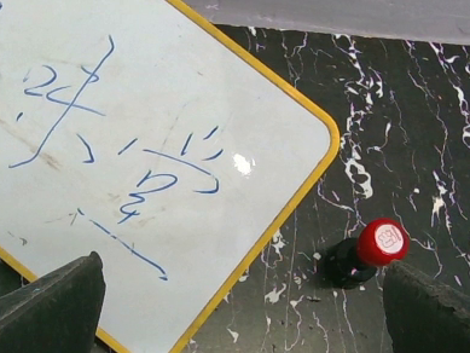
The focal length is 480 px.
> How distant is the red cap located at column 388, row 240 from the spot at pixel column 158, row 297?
Around 0.171 m.
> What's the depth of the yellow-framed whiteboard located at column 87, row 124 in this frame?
Around 0.318 m.
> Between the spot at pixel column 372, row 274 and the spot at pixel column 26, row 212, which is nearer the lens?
The spot at pixel column 26, row 212.
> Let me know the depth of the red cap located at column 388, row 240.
Around 0.346 m.
